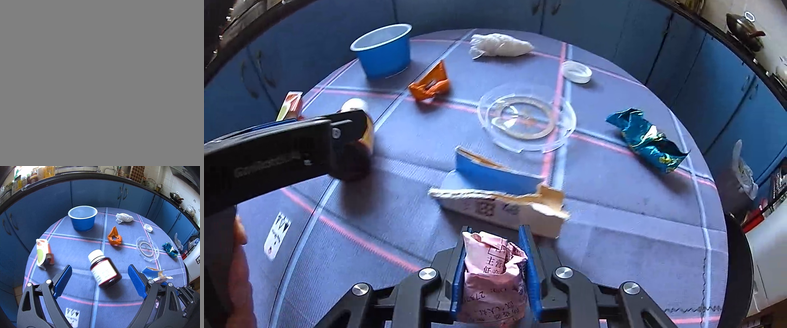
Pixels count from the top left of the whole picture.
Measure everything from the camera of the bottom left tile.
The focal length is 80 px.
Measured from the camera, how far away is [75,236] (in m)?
0.213

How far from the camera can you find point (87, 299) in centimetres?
11.8

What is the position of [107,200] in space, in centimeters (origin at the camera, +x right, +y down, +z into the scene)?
(5.4, -31.3, 46.4)

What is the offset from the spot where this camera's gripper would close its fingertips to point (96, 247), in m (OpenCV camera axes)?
(-0.007, -0.031, 0.064)

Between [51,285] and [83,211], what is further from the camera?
[83,211]

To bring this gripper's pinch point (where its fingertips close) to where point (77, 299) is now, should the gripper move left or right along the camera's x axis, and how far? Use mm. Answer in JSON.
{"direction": "left", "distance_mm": 42}

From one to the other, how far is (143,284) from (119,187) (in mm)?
580

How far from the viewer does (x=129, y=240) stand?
0.733ft

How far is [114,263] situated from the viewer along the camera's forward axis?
0.172 meters

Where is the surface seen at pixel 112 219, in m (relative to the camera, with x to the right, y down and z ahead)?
(0.049, -0.101, 0.283)

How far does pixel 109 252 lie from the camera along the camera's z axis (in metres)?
0.190

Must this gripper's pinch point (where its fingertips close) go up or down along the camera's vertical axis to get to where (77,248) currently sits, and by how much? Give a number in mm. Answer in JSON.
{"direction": "up", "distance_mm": 30}

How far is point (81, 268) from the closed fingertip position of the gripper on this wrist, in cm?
4.8

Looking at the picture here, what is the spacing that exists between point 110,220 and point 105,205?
0.279 m

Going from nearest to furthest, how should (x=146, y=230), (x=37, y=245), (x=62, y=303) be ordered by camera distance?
(x=62, y=303), (x=37, y=245), (x=146, y=230)

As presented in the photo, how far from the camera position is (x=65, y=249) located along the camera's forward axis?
0.182 meters

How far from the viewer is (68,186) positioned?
0.264 m

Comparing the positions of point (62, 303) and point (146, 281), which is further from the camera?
point (62, 303)

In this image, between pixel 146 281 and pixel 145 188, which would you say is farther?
pixel 145 188

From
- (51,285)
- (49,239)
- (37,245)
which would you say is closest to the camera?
(51,285)

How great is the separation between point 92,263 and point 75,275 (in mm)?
51

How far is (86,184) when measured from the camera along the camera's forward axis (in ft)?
0.994

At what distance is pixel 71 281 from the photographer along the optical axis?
5.37 inches

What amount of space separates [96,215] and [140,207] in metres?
0.762

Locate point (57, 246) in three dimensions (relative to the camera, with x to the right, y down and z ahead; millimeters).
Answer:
(-114, 1, 184)

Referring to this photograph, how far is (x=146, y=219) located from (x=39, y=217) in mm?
553

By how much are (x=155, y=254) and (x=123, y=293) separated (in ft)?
0.529
